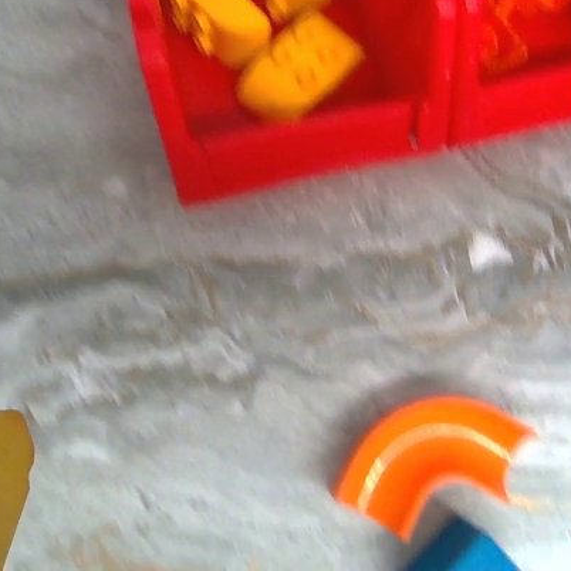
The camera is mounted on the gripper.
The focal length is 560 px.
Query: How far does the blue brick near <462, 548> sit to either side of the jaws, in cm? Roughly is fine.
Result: 6 cm to the right
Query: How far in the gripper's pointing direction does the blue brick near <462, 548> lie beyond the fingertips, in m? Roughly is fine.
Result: About 0.07 m
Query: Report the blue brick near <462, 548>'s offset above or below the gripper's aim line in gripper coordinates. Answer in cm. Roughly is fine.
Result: 13 cm down
